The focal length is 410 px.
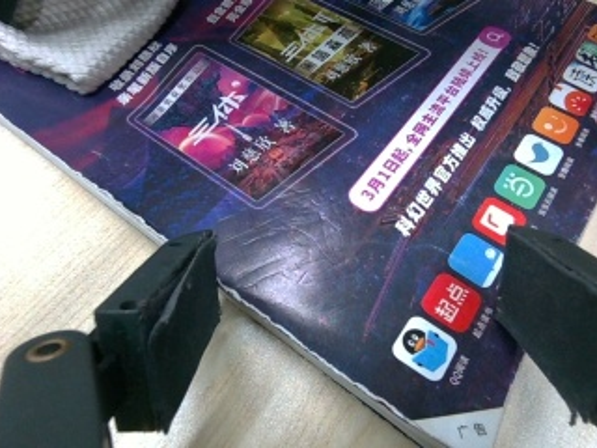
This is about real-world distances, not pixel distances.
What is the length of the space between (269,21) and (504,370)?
0.144m

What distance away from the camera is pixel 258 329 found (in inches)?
4.23

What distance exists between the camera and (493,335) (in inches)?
3.65

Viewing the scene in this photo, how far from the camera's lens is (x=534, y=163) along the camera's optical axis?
122 millimetres

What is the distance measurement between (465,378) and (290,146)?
3.20 inches

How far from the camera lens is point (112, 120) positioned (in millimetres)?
134

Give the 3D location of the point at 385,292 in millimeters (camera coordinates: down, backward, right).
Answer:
(18, -103, 23)

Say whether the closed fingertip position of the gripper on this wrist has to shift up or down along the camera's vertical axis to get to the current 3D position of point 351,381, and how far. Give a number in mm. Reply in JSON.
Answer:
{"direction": "down", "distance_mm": 29}

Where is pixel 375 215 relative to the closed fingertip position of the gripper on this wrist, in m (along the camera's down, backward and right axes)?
(-0.010, -0.002, 0.005)

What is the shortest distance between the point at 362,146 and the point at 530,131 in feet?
0.185

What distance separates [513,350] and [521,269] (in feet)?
0.085

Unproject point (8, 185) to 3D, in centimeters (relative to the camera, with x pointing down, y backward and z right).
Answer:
(-1.2, -13.3, -9.1)

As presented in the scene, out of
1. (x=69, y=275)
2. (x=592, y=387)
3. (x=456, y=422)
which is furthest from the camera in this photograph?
(x=69, y=275)

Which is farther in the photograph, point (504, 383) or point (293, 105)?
point (293, 105)

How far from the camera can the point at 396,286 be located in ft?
0.341

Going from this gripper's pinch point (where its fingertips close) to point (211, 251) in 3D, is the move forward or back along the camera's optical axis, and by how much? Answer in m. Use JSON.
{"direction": "back", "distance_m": 0.024}

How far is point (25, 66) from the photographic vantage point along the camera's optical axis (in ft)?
0.478

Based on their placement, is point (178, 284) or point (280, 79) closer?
point (178, 284)

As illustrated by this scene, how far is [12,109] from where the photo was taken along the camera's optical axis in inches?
5.45

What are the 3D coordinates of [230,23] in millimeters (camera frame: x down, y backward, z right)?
(-77, -157, -26)

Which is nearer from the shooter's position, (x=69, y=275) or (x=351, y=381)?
(x=351, y=381)

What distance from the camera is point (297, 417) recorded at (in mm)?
97

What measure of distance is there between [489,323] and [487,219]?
32mm

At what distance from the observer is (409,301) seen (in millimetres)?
102

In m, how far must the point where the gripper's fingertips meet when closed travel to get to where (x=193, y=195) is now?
0.051

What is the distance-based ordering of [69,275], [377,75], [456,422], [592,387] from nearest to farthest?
[592,387] < [456,422] < [69,275] < [377,75]

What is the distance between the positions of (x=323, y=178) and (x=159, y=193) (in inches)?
1.89
